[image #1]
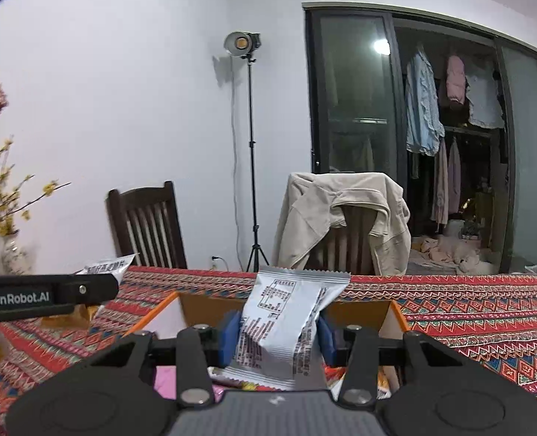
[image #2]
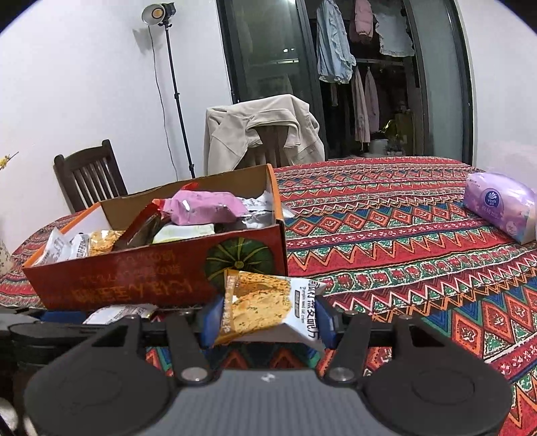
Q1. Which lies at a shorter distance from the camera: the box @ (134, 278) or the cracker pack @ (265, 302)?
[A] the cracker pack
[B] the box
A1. [A] the cracker pack

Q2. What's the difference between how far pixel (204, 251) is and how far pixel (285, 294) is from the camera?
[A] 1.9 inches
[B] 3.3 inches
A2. [A] 1.9 inches

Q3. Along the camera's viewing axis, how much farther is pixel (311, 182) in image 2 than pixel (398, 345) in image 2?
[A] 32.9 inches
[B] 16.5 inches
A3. [B] 16.5 inches

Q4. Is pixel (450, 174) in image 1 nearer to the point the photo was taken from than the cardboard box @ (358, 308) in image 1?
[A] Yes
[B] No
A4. [B] No

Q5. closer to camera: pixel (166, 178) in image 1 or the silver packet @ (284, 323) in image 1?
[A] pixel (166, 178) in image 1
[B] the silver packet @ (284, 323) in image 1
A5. [B] the silver packet @ (284, 323) in image 1

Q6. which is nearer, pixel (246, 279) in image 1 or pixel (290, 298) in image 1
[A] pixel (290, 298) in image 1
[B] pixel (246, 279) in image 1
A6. [A] pixel (290, 298) in image 1

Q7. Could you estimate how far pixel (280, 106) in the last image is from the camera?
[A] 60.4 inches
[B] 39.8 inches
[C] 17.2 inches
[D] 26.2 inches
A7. [B] 39.8 inches

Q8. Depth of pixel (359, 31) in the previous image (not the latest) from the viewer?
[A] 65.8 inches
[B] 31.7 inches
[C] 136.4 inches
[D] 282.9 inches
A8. [A] 65.8 inches

